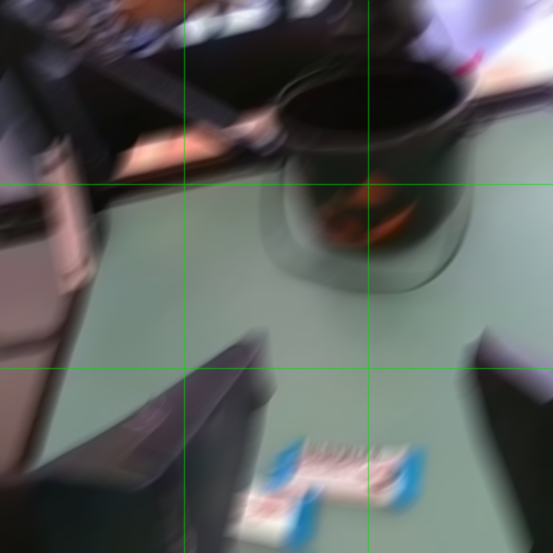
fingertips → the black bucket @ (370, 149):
0.298 m
